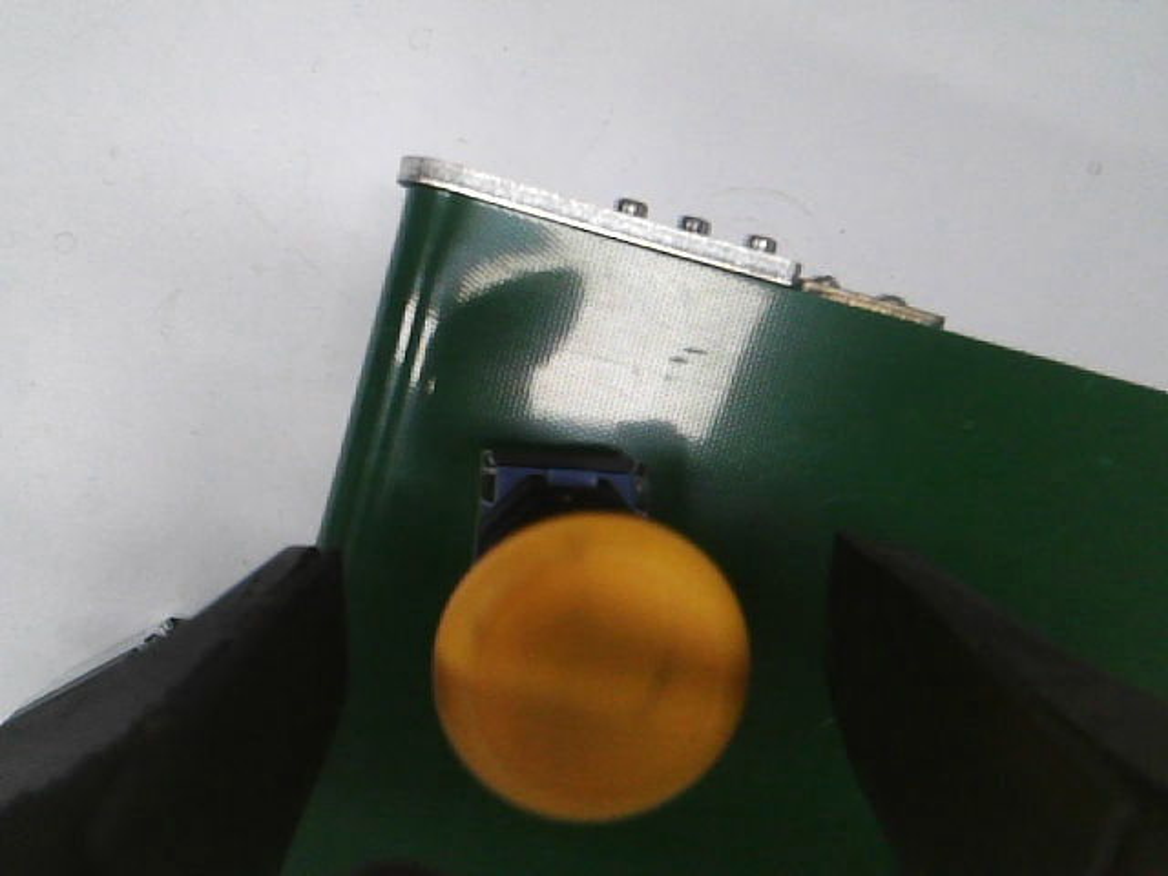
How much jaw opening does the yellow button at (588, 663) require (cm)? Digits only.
3.9
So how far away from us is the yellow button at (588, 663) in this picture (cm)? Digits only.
10.6
